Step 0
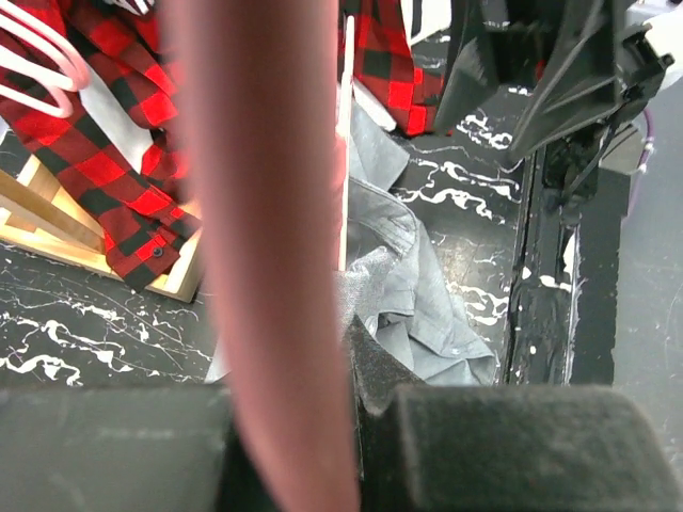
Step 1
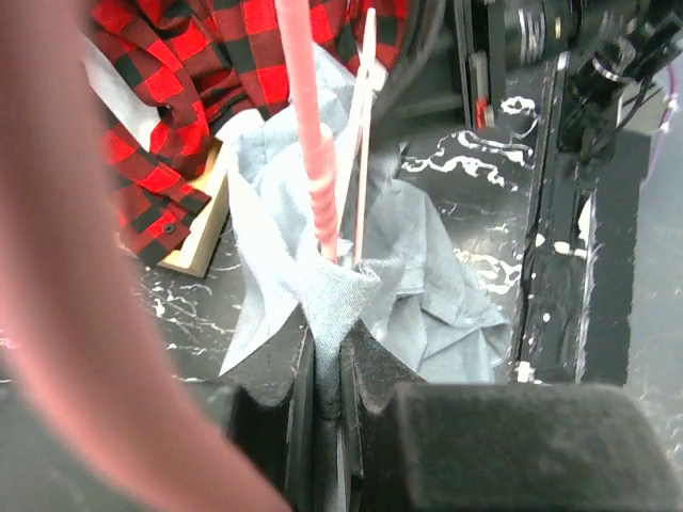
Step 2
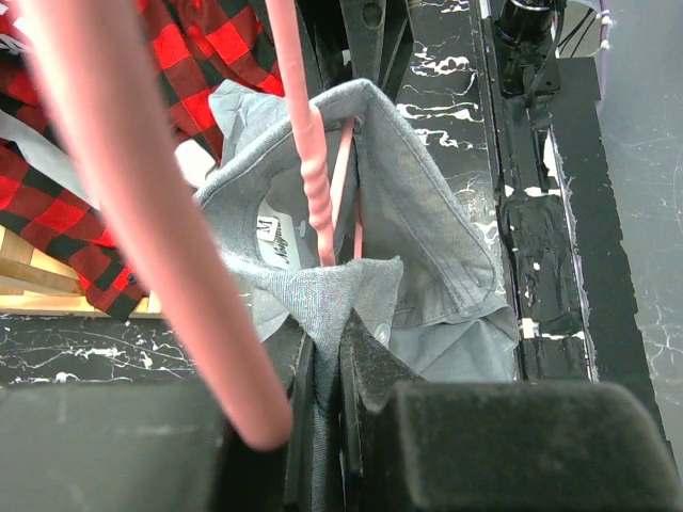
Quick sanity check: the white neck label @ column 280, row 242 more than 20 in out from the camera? No
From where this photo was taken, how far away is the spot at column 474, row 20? 22.0 in
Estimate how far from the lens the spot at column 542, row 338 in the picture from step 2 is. 17.4 in
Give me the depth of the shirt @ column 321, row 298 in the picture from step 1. 4.1 in
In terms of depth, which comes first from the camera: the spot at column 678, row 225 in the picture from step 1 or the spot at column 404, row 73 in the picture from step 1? The spot at column 404, row 73 in the picture from step 1
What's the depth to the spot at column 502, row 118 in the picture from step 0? 23.1 in
